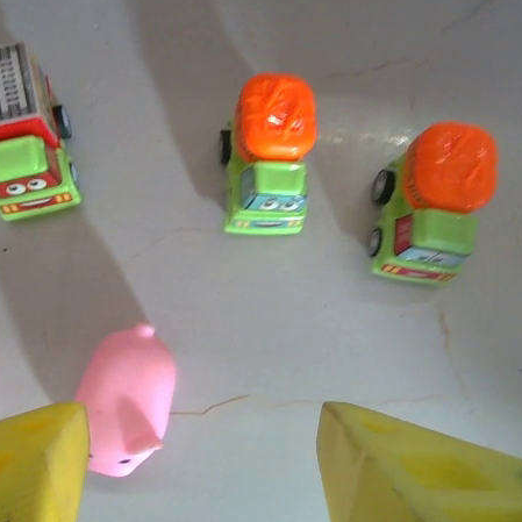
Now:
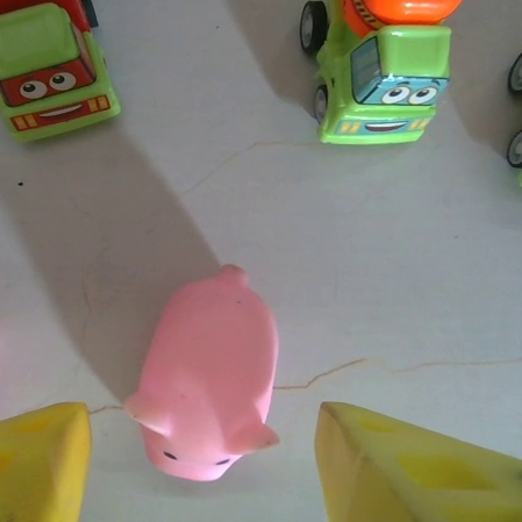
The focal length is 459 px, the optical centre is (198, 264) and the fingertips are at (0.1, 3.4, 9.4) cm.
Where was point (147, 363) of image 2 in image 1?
[79, 387]
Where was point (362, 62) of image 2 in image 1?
[246, 181]
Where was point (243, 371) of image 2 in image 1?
[143, 396]
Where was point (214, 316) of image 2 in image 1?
[127, 357]
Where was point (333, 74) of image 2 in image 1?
[231, 186]
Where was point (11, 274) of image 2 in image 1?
out of view
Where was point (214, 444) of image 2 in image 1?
[118, 447]
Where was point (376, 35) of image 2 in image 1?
[252, 166]
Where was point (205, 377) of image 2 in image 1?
[115, 399]
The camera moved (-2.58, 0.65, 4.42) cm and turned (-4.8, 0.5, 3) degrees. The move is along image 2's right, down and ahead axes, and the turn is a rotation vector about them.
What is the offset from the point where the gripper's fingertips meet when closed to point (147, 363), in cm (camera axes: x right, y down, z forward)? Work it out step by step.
Same point in image 1: (79, 387)
Lens distortion: small
Corrected for the turn = (79, 387) rotated by (4.8, -0.5, -3) degrees = (83, 353)
Parallax in x = 83 − 147 = -64 px
Pixels from centre = 83 − 198 = -115 px
Depth = (focal length × move right − pixels from centre × move ahead) ÷ parallax = (459 × (-2.58) − (-115) × 4.42) ÷ (-64) = (-1184.22 − (-508.3)) ÷ (-64) = -675.92 ÷ (-64) = 10.6 cm
Right of the camera = (x − centre x) × depth ÷ focal length = (147 − 198) × 10.6 ÷ 459 = -1.2 cm
Down from the camera = (y − centre y) × depth ÷ focal length = (363 − 264) × 10.6 ÷ 459 = 2.3 cm
From the fingertips = (right, down, depth) − fingertips = (-1.2, 2.3, 10.6) − (0.1, 3.4, 9.4) = (-1.3, -1.1, 1.2) cm
Between the fingers? maybe
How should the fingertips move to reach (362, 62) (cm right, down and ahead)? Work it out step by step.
Same point in image 1: (246, 181)
Lens distortion: small
Corrected for the turn = (246, 181) rotated by (4.8, -0.5, -3) degrees = (237, 138)
Parallax in x = 237 − 362 = -125 px
Pixels from centre = 237 − 198 = 39 px
Depth = (focal length × move right − pixels from centre × move ahead) ÷ parallax = (459 × (-2.58) − 39 × 4.42) ÷ (-125) = (-1184.22 − 172.38) ÷ (-125) = -1356.6 ÷ (-125) = 10.9 cm
Right of the camera = (x − centre x) × depth ÷ focal length = (362 − 198) × 10.9 ÷ 459 = 3.9 cm
Down from the camera = (y − centre y) × depth ÷ focal length = (62 − 264) × 10.9 ÷ 459 = -4.8 cm
From the fingertips = (right, down, depth) − fingertips = (3.9, -4.8, 10.9) − (0.1, 3.4, 9.4) = (3.8, -8.2, 1.5) cm
Between the fingers? no
